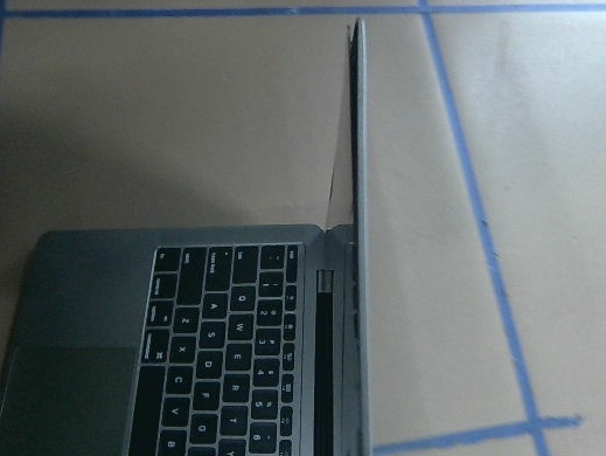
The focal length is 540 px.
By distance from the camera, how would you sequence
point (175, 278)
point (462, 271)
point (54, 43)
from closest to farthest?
point (175, 278) → point (462, 271) → point (54, 43)

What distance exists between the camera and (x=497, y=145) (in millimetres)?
491

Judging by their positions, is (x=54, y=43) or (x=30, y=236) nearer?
(x=30, y=236)

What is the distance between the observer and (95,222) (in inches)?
16.55

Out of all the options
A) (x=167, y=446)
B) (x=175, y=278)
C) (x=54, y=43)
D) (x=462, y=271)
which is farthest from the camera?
(x=54, y=43)

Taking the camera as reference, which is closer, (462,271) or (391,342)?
(391,342)

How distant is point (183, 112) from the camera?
1.530 ft

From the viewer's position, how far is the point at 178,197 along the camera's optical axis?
0.436 m

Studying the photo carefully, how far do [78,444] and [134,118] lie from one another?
9.95 inches

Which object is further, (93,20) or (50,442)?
(93,20)

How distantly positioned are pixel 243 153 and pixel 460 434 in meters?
0.276

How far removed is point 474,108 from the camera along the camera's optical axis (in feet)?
1.656

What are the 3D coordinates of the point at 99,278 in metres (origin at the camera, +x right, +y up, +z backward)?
(-0.142, -0.035, -0.387)

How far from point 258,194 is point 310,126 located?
81 mm

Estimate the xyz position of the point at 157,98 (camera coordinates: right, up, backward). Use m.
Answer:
(-0.125, 0.111, -0.469)

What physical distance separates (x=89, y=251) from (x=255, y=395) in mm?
158

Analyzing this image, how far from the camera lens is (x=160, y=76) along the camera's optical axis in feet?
1.567

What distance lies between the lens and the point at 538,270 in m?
0.447

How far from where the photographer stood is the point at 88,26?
48.9cm

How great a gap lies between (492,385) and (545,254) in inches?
4.90

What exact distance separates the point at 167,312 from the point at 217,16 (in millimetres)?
290

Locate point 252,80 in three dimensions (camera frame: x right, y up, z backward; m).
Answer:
(-0.045, 0.133, -0.488)

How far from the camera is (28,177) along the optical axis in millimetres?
428
